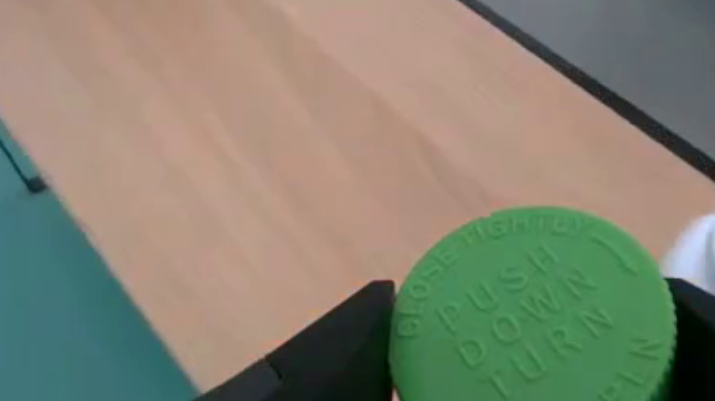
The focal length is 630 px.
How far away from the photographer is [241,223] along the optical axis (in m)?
0.220

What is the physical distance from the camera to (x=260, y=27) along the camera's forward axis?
11.22 inches

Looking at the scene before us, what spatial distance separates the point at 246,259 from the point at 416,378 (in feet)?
0.444

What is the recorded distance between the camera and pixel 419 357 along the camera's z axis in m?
0.085

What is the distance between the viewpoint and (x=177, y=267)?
21.0 cm

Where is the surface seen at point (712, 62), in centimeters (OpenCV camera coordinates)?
(112.6, -44.3, 182.0)

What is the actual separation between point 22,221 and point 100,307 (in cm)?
8.1

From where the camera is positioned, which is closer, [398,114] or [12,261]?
[398,114]

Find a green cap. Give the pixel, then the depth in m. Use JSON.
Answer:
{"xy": [531, 352], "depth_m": 0.080}

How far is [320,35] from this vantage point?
283mm

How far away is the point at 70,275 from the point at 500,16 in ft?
5.862

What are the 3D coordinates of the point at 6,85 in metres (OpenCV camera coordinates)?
(-0.130, -0.044, 0.259)

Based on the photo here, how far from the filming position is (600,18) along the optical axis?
6.387 ft

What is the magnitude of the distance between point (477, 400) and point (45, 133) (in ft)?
0.700

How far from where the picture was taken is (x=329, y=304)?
20.2 cm

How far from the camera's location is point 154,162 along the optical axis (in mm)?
236

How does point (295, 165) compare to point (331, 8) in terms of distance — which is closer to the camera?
point (295, 165)

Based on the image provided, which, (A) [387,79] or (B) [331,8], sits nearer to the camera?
(A) [387,79]
